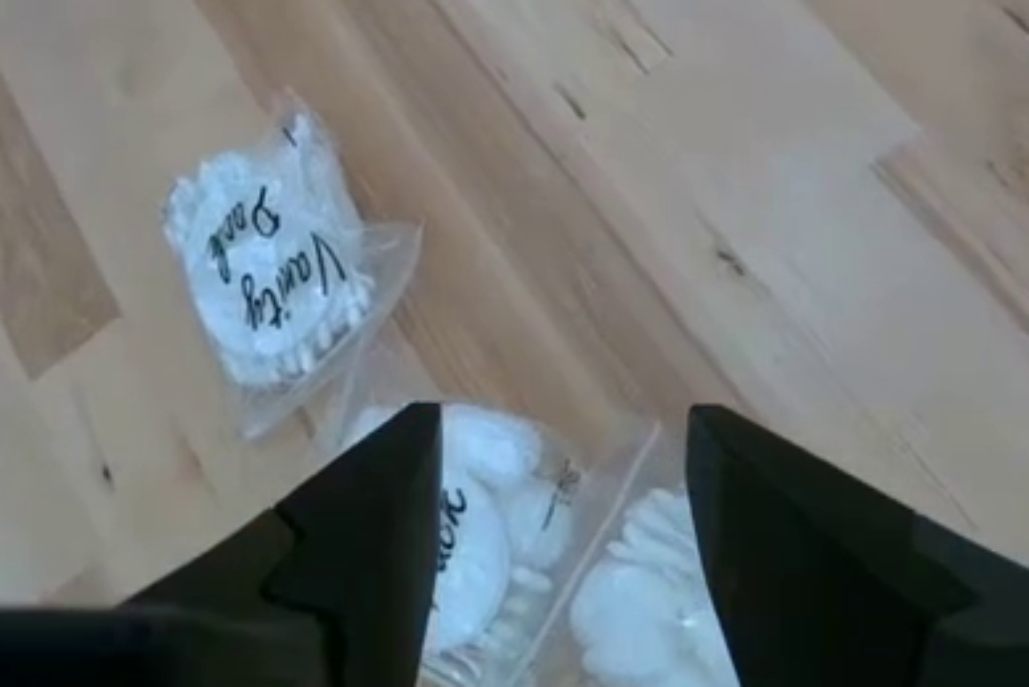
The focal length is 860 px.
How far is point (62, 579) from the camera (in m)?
0.307
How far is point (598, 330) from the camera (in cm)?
28.2
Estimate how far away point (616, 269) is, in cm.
28.5
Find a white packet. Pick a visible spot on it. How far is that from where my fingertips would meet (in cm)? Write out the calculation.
Where the fingertips would meet: pixel (568, 437), depth ≈ 10.9 cm
White packet: pixel (298, 271), depth ≈ 27.9 cm
Forward = object depth − fingertip depth = 27.9 − 10.9 = 17.0 cm
Right of the fingertips ≈ -7.1 cm
Down from the fingertips ≈ -2.5 cm
Straight-line distance = √(forward² + right² + down²) = √(17.0² + (-7.1)² + (-2.5)²) = 18.6 cm
